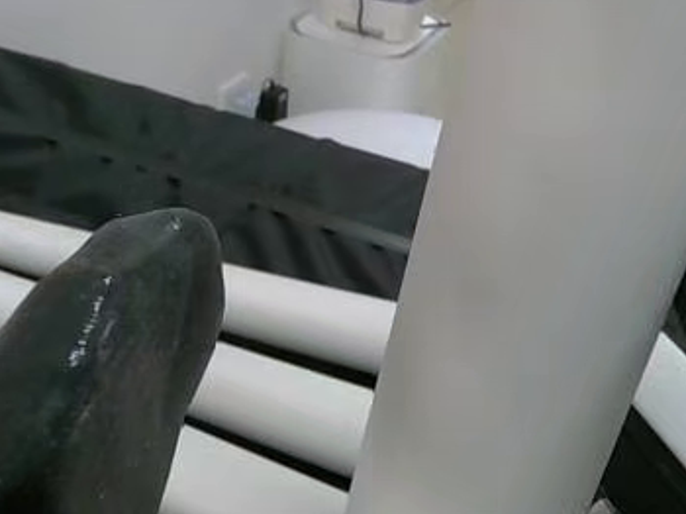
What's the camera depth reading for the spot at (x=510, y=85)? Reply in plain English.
Measured from the camera, the spot at (x=510, y=85) is 78 millimetres away.
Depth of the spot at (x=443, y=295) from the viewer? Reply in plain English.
Looking through the camera, the spot at (x=443, y=295) is about 89 millimetres away.
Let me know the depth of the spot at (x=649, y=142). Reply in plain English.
The distance from the camera to the spot at (x=649, y=142) is 76 millimetres.
